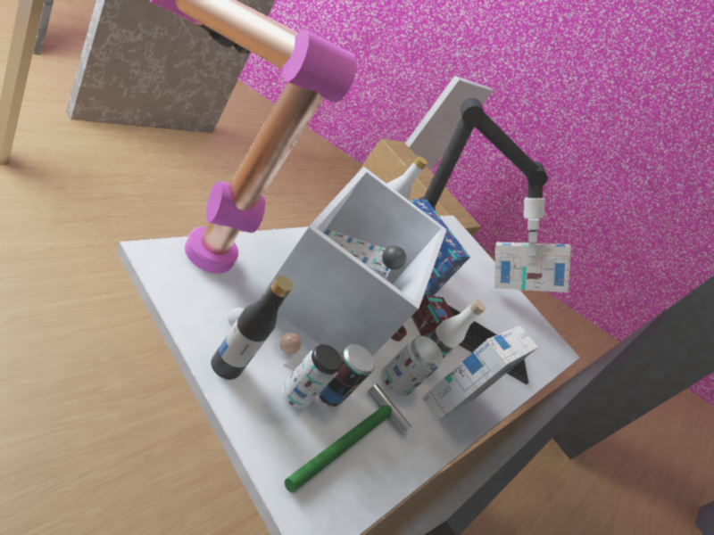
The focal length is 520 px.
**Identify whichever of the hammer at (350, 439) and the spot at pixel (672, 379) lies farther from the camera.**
That would be the spot at pixel (672, 379).

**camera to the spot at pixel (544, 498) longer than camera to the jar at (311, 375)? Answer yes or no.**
yes

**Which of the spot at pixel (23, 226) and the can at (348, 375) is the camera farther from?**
The spot at pixel (23, 226).

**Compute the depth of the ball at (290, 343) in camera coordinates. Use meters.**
Approximately 1.01 m.

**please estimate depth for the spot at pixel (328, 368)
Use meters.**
Close to 0.89 m.

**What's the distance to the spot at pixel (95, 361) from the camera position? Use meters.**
The spot at pixel (95, 361) sits about 1.70 m away.

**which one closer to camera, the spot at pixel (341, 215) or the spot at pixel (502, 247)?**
It looks like the spot at pixel (341, 215) is nearer.

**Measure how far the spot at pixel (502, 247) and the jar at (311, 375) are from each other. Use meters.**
approx 0.95 m

